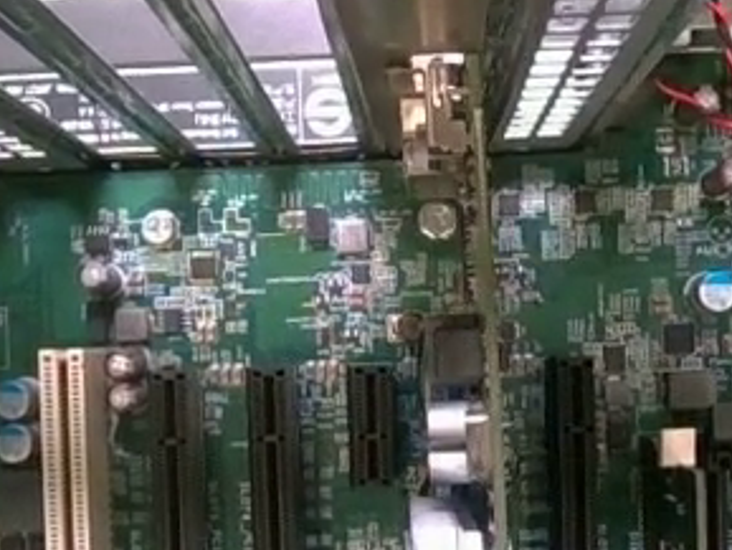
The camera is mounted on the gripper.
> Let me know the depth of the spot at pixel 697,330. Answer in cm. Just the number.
20.4
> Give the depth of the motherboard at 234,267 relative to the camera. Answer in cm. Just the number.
21.1
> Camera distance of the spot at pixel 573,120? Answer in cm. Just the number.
18.4
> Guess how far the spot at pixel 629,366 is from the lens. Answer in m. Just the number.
0.204
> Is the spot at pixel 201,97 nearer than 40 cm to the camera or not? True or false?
true
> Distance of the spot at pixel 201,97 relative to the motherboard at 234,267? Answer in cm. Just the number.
5.0
